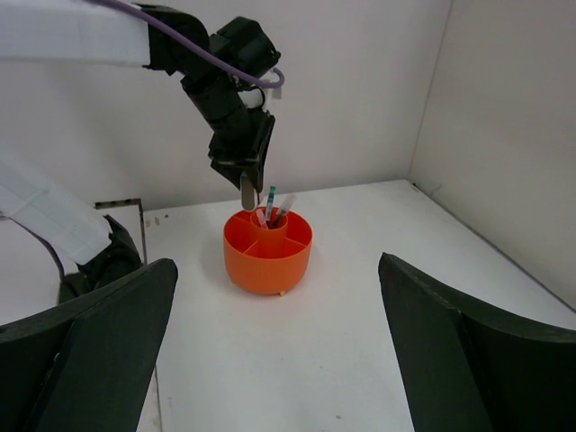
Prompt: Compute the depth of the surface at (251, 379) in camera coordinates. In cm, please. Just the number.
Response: 47.2

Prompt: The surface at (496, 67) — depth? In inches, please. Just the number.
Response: 28.6

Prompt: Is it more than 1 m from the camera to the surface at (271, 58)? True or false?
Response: False

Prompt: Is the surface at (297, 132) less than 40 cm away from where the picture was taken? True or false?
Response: False

